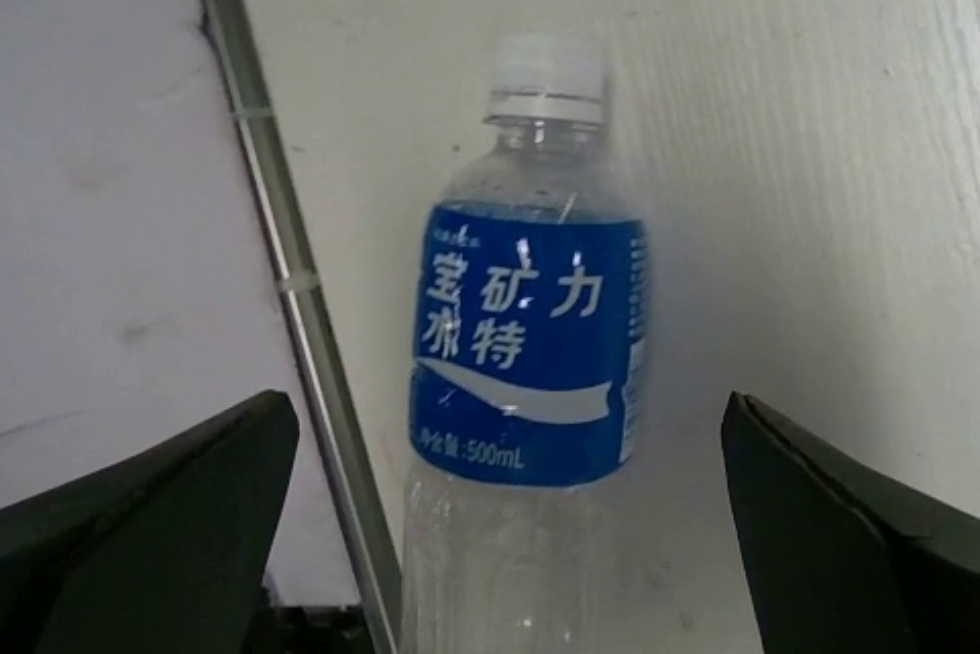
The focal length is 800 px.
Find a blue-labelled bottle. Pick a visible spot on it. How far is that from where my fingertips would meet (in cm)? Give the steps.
Where the fingertips would meet: pixel (508, 410), depth ≈ 14.9 cm
Blue-labelled bottle: pixel (530, 304), depth ≈ 19.4 cm
Ahead = object depth - fingertip depth = 19.4 - 14.9 = 4.5 cm
Right of the fingertips ≈ 0.3 cm
Down from the fingertips ≈ -2.1 cm
Total distance = sqrt(ahead^2 + right^2 + down^2) = sqrt(4.5^2 + 0.3^2 + (-2.1)^2) = 5.0 cm
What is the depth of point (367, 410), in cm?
29.4
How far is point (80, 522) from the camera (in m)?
0.084
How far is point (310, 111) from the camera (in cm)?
27.9
